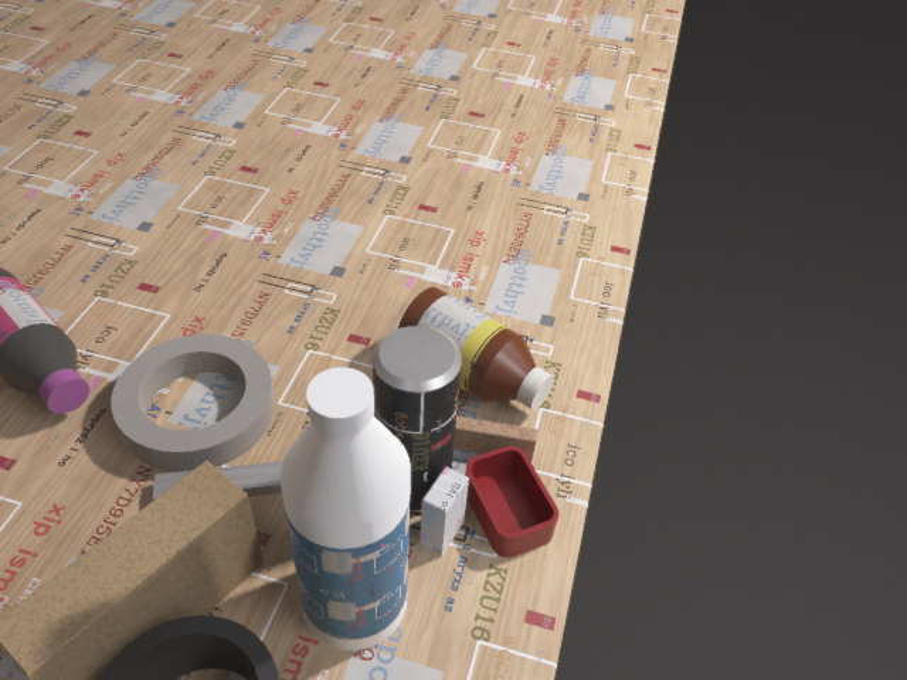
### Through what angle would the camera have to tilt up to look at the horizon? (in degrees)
46

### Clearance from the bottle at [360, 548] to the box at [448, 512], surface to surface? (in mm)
23

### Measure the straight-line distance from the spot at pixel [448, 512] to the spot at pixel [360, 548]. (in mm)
106

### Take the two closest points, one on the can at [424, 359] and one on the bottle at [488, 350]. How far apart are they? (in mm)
51

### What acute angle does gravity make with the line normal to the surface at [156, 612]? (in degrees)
90

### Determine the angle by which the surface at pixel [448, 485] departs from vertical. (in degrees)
90

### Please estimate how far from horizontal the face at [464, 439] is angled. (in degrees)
90

